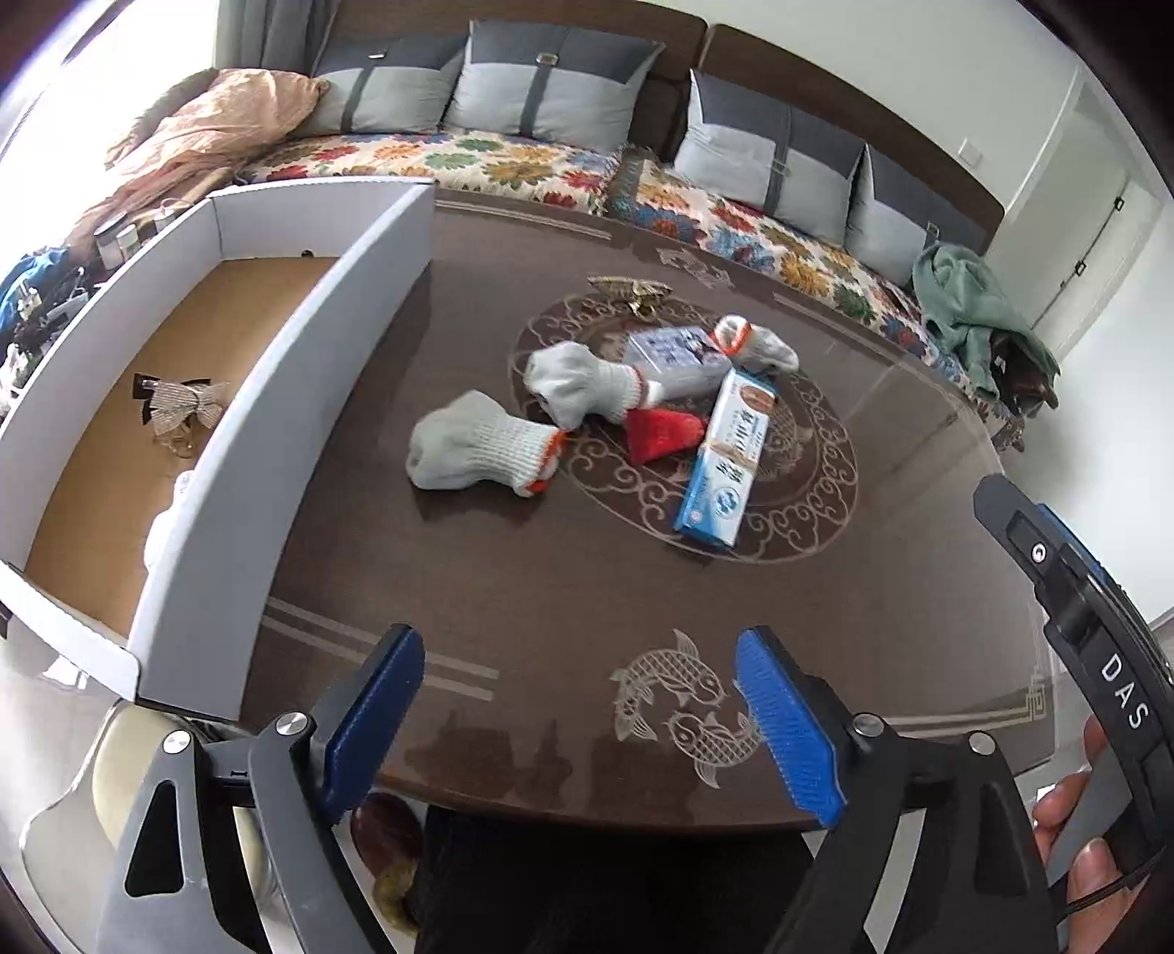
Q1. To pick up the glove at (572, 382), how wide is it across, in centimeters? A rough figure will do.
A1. 8 centimeters

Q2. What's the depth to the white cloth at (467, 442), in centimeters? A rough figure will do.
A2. 28 centimeters

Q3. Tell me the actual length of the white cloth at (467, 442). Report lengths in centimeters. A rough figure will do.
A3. 10 centimeters

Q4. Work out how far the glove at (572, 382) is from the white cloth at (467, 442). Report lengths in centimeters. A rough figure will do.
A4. 9 centimeters

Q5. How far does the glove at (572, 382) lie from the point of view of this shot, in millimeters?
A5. 322 millimeters

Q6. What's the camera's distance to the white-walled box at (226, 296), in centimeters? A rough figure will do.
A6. 36 centimeters

